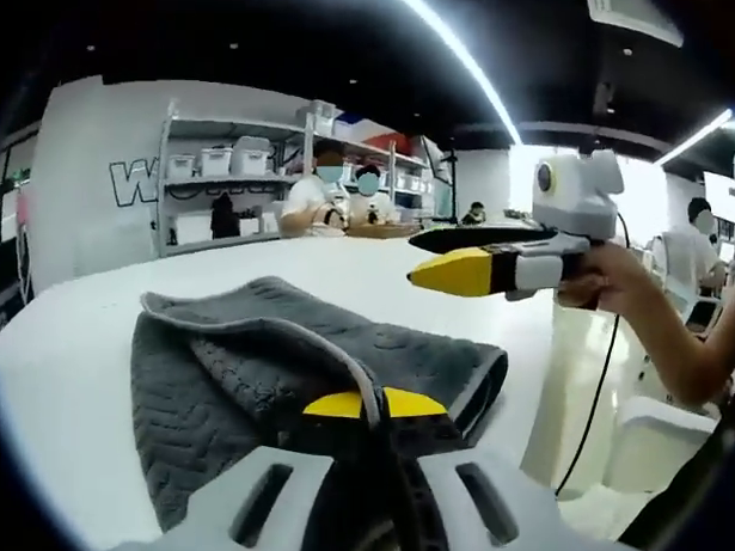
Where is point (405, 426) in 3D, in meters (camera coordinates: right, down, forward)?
(0.013, 0.051, 0.075)

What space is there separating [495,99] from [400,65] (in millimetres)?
1403

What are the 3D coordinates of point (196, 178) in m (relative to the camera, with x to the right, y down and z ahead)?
(-1.437, -0.815, 1.666)

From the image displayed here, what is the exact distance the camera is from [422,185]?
14.538 ft

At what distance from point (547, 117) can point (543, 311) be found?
17.045 ft

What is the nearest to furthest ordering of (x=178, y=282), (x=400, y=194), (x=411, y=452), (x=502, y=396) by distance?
(x=411, y=452) → (x=502, y=396) → (x=178, y=282) → (x=400, y=194)

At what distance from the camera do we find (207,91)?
6.120ft

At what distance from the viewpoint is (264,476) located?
1.80 inches

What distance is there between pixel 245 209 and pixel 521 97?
444.7 centimetres

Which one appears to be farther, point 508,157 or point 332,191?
point 508,157

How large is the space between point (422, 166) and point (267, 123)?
3193 millimetres

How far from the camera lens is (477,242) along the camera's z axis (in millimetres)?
220

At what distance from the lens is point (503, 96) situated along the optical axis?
2.876 metres

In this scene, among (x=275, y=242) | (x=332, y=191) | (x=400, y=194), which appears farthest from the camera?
(x=400, y=194)

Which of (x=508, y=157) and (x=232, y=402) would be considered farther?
(x=508, y=157)

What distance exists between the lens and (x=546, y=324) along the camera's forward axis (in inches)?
10.65

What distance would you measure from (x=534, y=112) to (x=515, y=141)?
108.4 cm

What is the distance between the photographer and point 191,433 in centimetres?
9.7

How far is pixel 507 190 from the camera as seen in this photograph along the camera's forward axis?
15.231ft

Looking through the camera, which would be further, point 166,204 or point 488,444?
point 166,204

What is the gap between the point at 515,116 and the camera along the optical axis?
347.6cm

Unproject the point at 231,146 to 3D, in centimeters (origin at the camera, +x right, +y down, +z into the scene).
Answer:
(-149.4, -141.3, 222.8)

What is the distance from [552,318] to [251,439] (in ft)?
1.233
